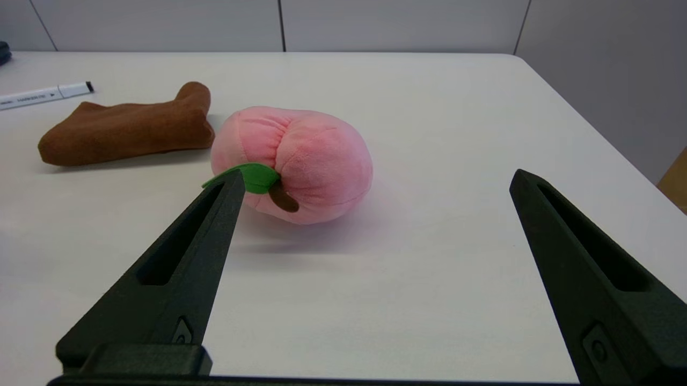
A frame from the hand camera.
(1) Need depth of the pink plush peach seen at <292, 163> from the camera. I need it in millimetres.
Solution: I'd estimate 214 mm.
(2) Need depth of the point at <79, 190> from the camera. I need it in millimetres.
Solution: I'd estimate 309 mm.
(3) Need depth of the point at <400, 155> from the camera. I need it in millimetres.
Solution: I'd estimate 345 mm.
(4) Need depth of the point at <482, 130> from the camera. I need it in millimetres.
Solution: I'd estimate 382 mm.
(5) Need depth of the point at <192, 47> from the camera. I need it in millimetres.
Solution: I'd estimate 599 mm.
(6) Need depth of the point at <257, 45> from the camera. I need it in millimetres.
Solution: I'd estimate 593 mm.
